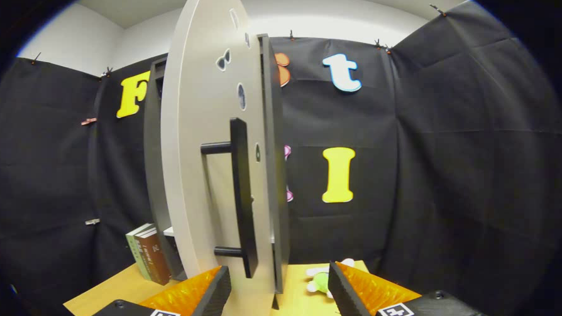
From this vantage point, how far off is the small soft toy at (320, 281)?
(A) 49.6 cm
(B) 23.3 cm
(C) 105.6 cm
A
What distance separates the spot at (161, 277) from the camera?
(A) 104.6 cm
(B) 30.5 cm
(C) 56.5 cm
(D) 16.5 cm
C
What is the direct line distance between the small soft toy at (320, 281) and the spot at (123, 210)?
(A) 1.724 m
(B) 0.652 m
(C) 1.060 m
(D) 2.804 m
C
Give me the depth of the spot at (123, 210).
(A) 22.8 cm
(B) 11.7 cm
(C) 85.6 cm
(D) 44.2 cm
C
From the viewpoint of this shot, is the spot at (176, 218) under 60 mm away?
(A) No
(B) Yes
A
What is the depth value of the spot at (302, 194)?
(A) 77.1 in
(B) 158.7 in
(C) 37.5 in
C
